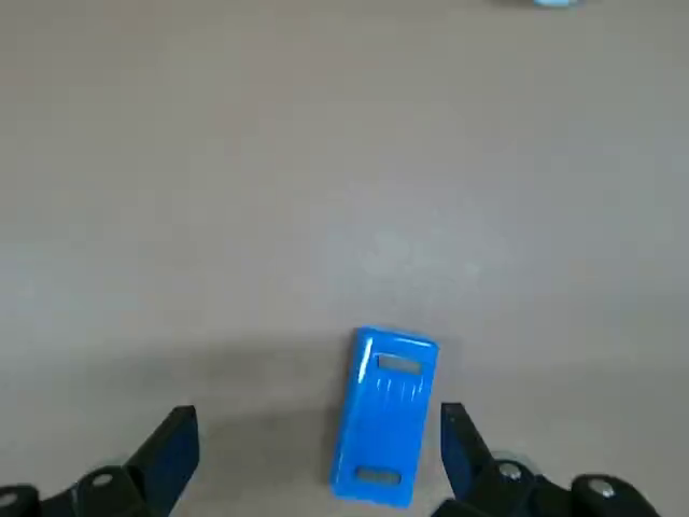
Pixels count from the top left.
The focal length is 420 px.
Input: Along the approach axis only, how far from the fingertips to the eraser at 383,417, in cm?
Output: The approach depth from the fingertips to the eraser at 383,417 is about 10.8 cm.
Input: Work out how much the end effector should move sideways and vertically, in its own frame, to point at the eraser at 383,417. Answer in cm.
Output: To center the eraser at 383,417 on the tool axis, the gripper moves 3.3 cm to the right and 6.0 cm down.
